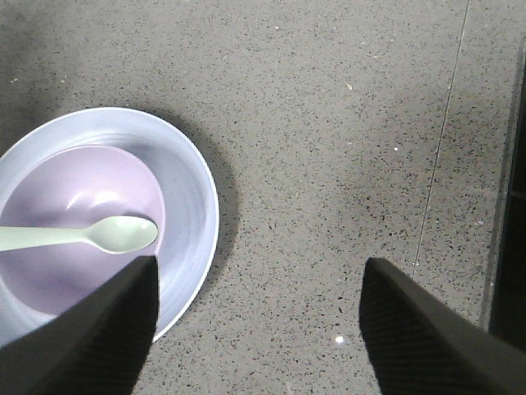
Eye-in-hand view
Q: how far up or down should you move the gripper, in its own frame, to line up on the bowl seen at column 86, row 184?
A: Down: 0.064m
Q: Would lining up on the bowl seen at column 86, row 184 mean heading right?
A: Nope
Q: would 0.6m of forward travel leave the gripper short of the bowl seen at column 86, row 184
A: Nope
